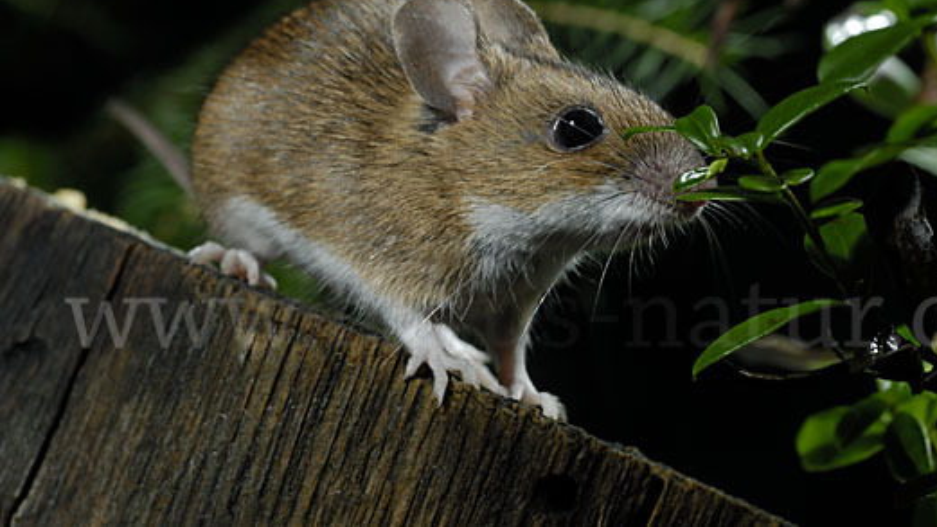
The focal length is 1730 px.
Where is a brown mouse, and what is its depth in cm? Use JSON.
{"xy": [428, 169], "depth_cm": 28.1}
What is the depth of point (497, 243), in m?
0.277
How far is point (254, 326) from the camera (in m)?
0.241
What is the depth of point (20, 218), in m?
0.265
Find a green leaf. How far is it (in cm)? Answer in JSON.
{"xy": [758, 330], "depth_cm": 22.0}
